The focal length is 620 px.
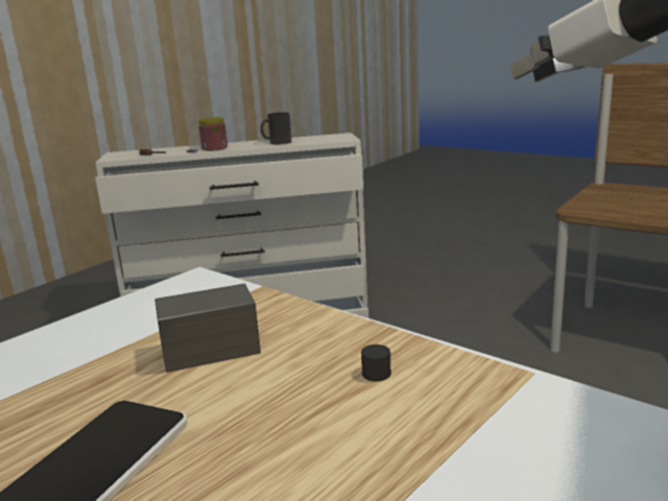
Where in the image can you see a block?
[207,327]

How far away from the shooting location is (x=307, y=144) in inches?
78.61

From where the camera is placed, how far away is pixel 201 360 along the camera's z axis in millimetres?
572

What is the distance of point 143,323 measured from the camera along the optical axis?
67.3 centimetres

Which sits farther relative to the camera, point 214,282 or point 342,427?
point 214,282

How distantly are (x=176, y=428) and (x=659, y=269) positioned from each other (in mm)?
2534

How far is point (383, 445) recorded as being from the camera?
0.449m

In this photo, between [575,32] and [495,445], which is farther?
[575,32]

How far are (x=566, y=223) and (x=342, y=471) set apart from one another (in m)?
1.567

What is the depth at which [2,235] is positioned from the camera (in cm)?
260.9

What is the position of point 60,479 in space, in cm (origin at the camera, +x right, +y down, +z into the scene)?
(-18.7, 15.6, 42.1)

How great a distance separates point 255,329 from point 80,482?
20.7 centimetres

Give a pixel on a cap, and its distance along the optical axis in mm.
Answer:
(376, 362), 525 mm

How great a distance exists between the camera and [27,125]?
8.607 ft

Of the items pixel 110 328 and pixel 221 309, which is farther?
pixel 110 328

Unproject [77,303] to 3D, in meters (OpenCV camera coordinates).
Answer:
(-1.062, 0.218, 2.558)

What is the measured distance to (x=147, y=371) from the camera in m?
0.571

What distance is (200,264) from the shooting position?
2048 millimetres

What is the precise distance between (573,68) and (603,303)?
1775mm
